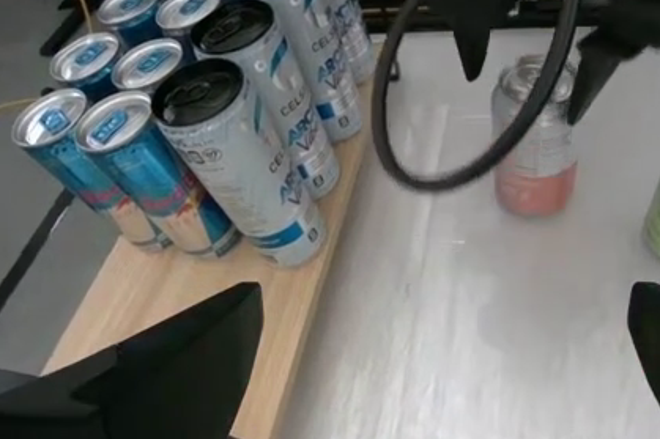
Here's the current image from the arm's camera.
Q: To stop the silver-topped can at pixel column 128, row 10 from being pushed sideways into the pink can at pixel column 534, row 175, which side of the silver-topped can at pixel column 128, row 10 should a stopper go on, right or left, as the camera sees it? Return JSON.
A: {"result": "right"}
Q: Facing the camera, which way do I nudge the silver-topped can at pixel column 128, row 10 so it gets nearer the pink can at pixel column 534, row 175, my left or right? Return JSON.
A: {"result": "left"}
